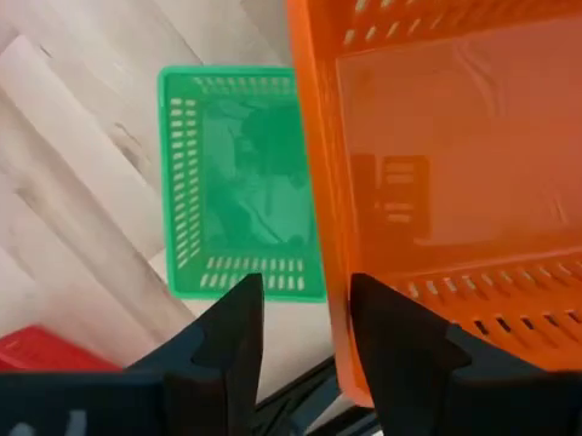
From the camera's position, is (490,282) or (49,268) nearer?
(490,282)

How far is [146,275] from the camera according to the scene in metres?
0.325

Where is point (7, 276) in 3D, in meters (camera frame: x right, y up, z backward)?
(-0.243, -0.051, -0.325)

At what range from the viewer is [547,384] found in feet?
0.130

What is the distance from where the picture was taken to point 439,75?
0.586 ft

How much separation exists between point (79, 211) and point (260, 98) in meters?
0.172

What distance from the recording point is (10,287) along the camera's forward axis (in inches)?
12.88

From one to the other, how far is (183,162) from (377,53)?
14.9 cm

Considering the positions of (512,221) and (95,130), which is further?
(95,130)

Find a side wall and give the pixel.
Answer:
[334, 242]

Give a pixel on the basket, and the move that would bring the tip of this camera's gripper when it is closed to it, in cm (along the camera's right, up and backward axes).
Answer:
(472, 182), offset (8.1, 3.6, -8.2)

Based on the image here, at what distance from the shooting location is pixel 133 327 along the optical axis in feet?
1.106

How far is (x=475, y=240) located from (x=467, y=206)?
0.018 meters

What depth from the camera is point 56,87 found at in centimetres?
28.8

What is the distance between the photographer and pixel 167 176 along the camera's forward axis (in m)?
0.245

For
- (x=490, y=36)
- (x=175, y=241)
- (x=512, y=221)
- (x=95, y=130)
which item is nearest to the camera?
(x=490, y=36)

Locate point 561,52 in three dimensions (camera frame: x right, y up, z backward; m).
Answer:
(0.122, 0.075, -0.181)

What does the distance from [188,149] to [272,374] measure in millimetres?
210

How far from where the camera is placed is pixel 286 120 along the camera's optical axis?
29.5 centimetres
